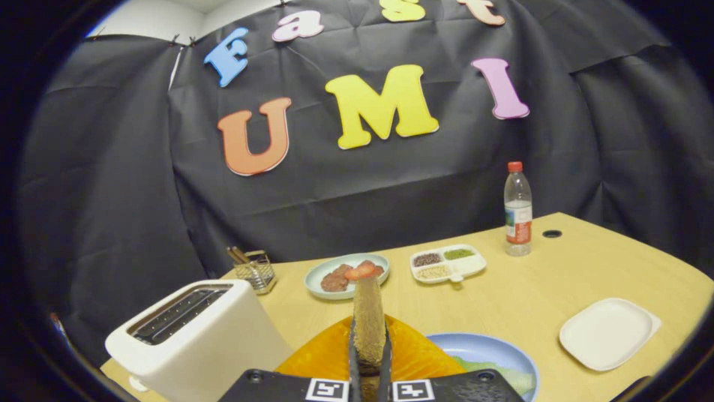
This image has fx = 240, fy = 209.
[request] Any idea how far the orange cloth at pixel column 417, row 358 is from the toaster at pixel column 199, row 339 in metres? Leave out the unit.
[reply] 0.176
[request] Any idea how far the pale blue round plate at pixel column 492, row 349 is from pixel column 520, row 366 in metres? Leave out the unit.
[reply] 0.050
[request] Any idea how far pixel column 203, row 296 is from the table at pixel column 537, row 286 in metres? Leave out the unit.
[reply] 0.516
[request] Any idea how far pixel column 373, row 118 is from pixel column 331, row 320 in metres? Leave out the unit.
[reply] 0.724
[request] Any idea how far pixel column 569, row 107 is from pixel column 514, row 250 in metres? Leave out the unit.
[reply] 0.801
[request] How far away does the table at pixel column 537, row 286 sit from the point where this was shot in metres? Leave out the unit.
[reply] 0.305
